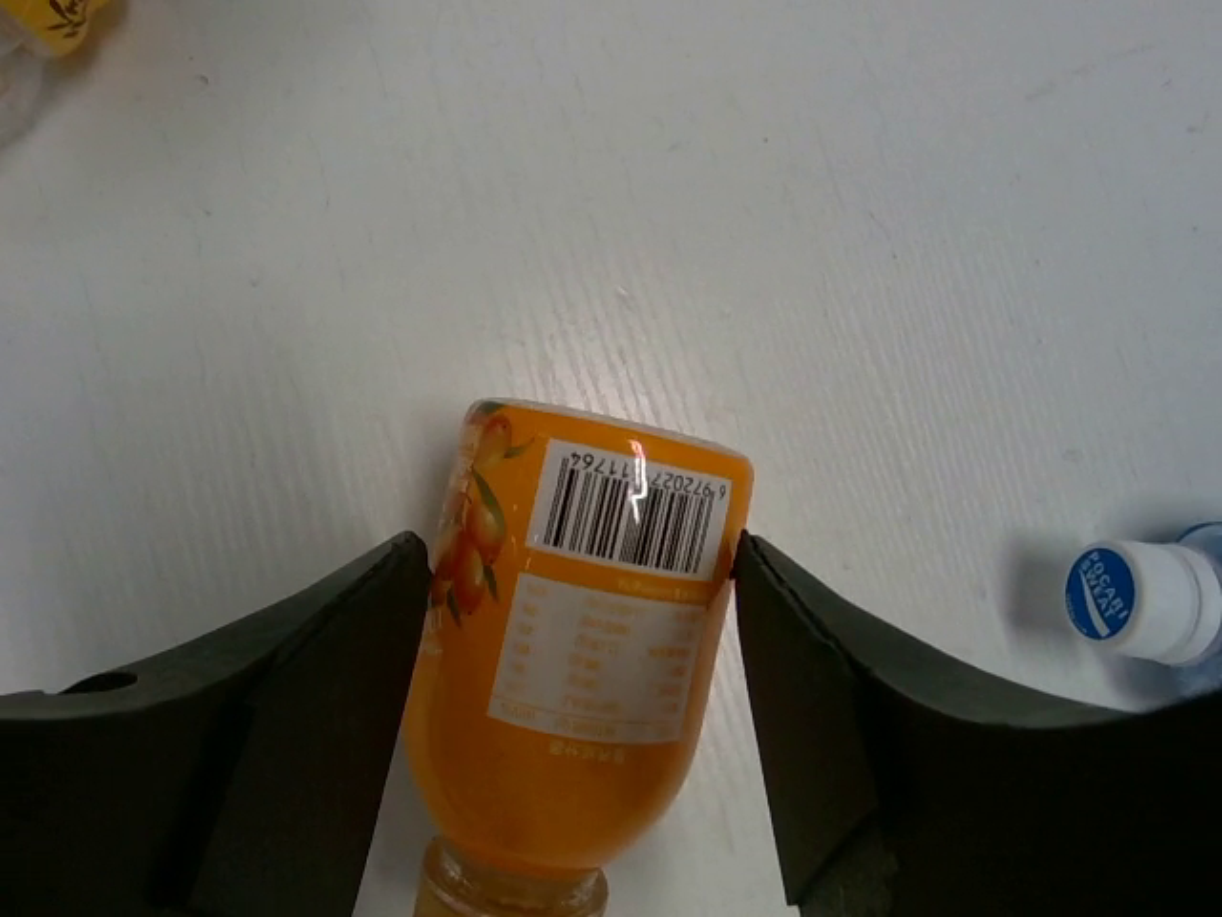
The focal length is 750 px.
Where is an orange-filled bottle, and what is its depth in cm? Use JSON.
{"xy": [583, 553], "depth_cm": 12.5}
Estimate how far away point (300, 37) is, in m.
0.197
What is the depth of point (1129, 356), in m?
0.238
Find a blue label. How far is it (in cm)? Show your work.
Location: (1100, 593)
Edges: (1100, 549), (1100, 639)
Apparent span = 639 - 549 = 90 px
Actual span: about 2.4 cm
Depth = focal length * actual span / apparent span = 750 * 2.4 / 90 = 20.0 cm
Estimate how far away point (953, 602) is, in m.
0.216
